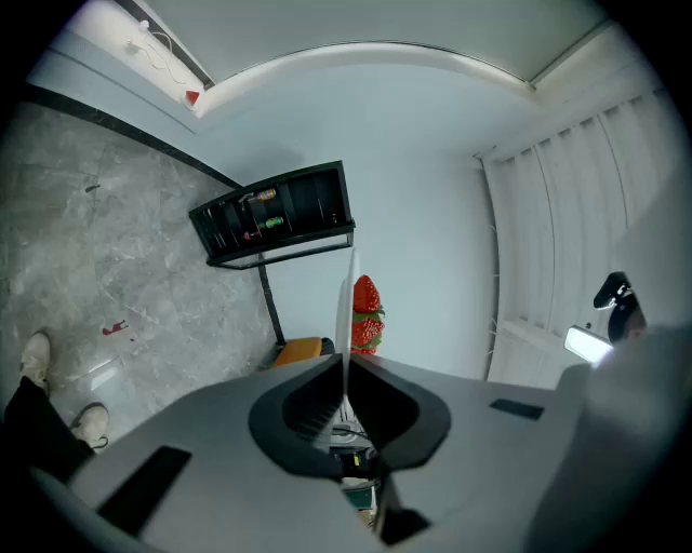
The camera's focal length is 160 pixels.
Guess how far point [378, 266] is from the lens. Report lengths in metres. Roughly is fine.

About 1.6 m from the camera.

How far away from the viewer does point [420, 285] sit (metres)? Roughly is fine.

It's about 1.6 m away.

I'd like the distance from the camera to point [288, 323]. Report lengths in metres. Roughly is fine.

It's 1.7 m away.

For my depth test, please say which of point [366, 320] and point [323, 285] is the farther object.

Point [323, 285] is more distant.

What depth would a depth sensor at the camera report for point [439, 285] (metres)? Roughly is fine.

I'd estimate 1.6 m.

From this vantage point, how far off is point [290, 233] (metres)? Roughly is fine.

Maybe 1.0 m.

Point [288, 323] from point [420, 285], distance (metres)? Roughly is fine.

Roughly 1.5 m in a straight line.

Give me the direct distance from point [323, 285] to point [378, 266]. Report lengths in metres. Roughly is fine.

About 0.6 m apart.

